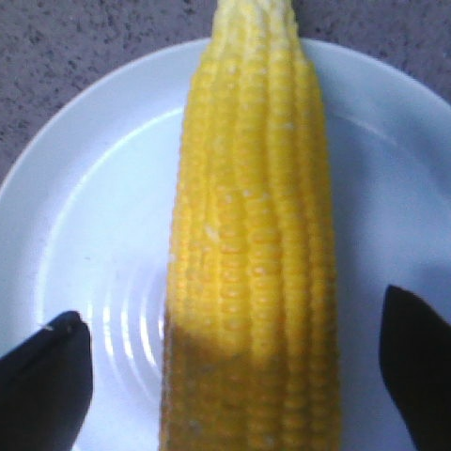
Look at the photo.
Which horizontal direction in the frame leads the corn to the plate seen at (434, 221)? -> right
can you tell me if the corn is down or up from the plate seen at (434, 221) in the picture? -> down
